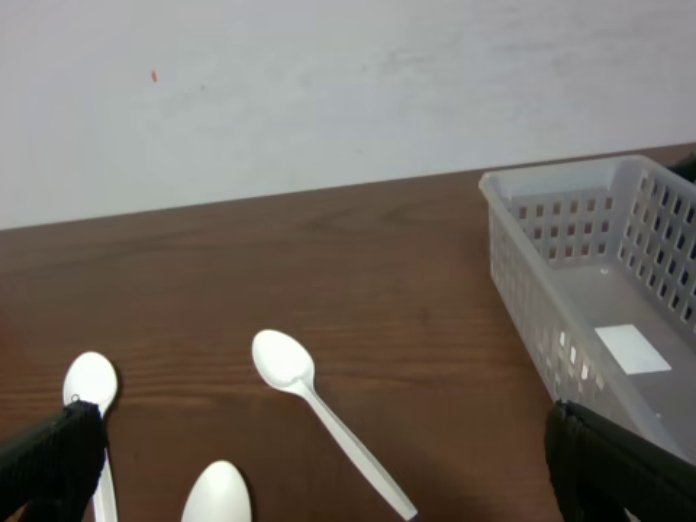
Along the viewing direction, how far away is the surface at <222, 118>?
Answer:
54.0cm
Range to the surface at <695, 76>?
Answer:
54.5cm
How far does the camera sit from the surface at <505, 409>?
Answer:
29.3cm
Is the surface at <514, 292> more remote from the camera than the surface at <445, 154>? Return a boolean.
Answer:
false
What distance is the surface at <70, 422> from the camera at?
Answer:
8.1cm
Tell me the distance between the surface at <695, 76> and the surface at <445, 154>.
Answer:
28.1cm
